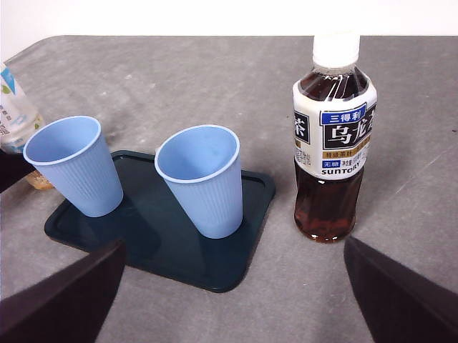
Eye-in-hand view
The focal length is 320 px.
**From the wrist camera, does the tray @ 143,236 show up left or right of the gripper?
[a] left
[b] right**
a

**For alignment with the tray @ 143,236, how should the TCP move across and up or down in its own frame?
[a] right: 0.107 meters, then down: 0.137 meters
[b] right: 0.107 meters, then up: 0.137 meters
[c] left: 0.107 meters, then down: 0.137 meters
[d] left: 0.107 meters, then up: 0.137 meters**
c

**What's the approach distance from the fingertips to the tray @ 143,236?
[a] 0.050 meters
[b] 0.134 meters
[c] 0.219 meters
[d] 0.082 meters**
c

